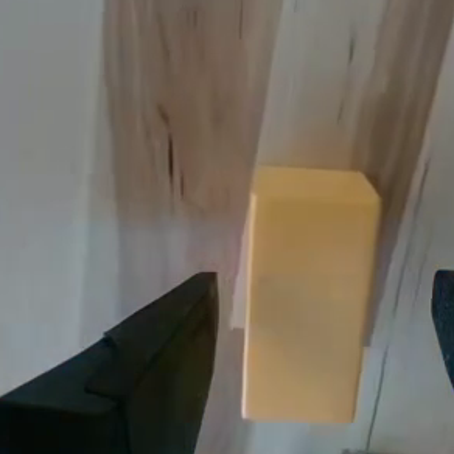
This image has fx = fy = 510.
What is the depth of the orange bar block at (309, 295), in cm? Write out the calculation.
Real span ≈ 2.8 cm
Edges: (247, 291), (367, 299)
Apparent span = √((367 - 247)² + (299 - 291)²) = 120 px
Distance from the camera = focal length × real span / apparent span = 510 × 2.8 / 120 = 11.9 cm
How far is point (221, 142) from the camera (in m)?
0.134
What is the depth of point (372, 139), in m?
0.135
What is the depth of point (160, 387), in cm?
7.0
